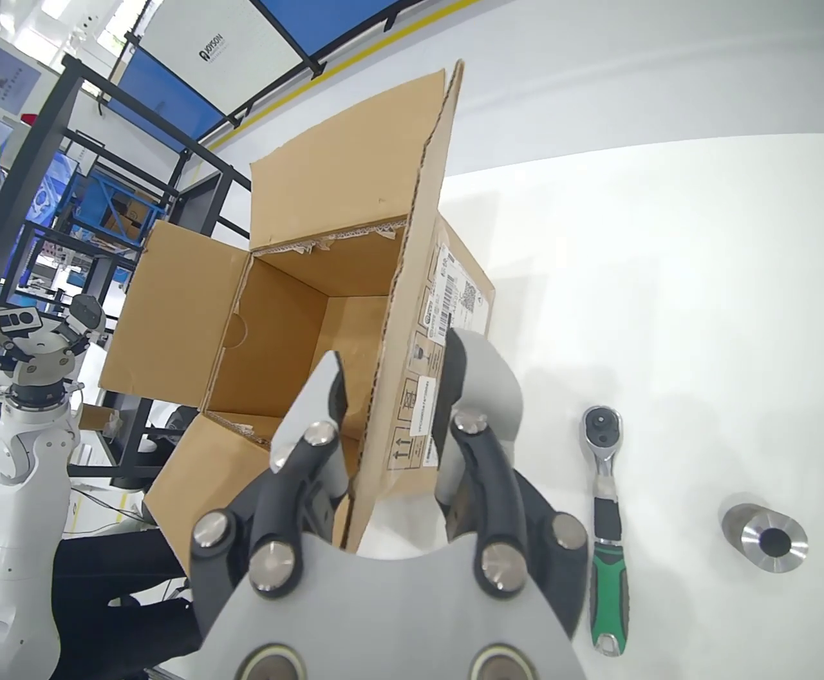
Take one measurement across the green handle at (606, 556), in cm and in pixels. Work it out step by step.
Real span ≈ 19.6 cm
Opposite edges: (600, 407), (611, 656)
Span in pixels = √((611 - 600)² + (656 - 407)²) = 249 px
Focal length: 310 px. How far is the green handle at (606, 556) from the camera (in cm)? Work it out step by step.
Distance = focal length × real span / span in pixels = 310 × 19.6 / 249 = 24.4 cm
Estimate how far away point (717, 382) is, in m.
0.246
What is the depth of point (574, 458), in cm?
29.3
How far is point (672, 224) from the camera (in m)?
0.293
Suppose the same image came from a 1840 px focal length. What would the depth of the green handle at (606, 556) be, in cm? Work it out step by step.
Distance = focal length × real span / span in pixels = 1840 × 19.6 / 249 = 144.8 cm
